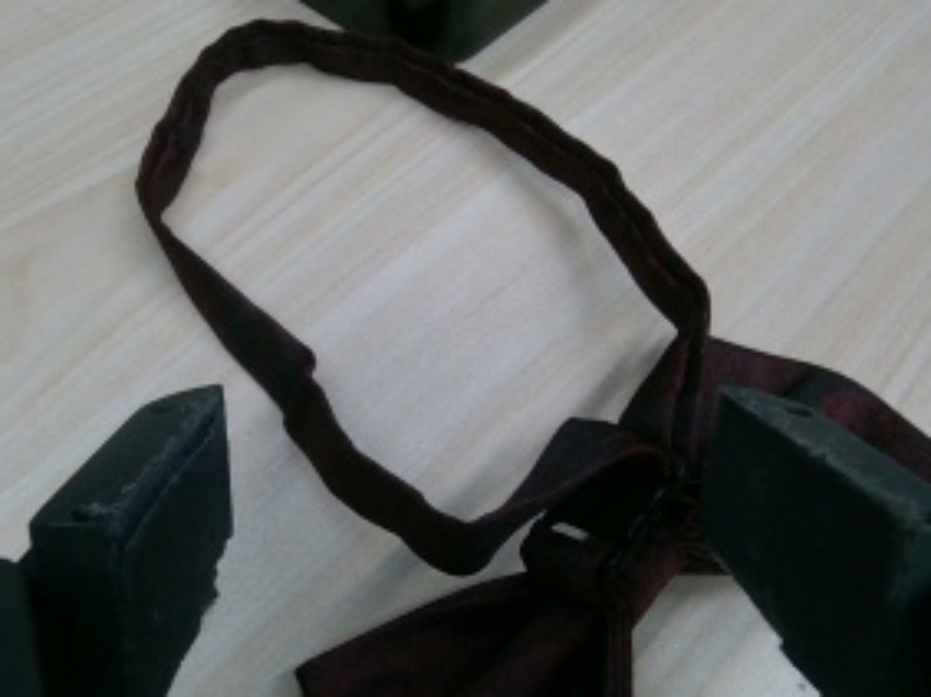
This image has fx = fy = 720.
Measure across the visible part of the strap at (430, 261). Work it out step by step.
True size ≈ 9.8 cm
Endpoints: (264, 384), (588, 146)
Size in the image = √((588 - 264)² + (384 - 146)²) = 402 px
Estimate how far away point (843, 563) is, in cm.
7.2
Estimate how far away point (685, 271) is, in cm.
14.6
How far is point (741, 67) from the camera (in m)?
0.21
